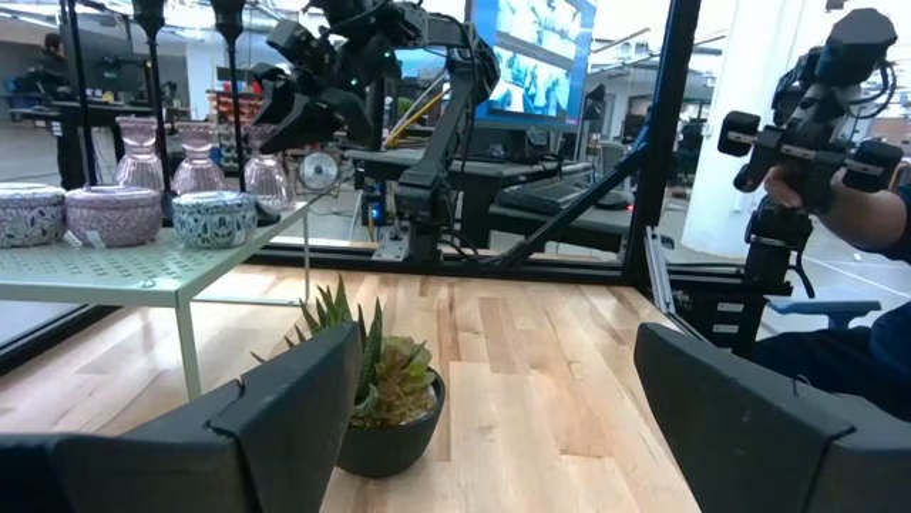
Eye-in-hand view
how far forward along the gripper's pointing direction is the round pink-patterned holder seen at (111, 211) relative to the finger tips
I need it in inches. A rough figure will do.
11 inches
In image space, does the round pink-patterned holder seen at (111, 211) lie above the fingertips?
yes
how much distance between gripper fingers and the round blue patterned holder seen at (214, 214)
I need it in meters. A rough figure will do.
0.36 meters
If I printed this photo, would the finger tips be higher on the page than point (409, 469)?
yes
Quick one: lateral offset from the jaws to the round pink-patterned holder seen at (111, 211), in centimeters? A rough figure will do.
30 centimeters to the left
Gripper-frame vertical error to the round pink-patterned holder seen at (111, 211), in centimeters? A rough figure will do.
4 centimeters down
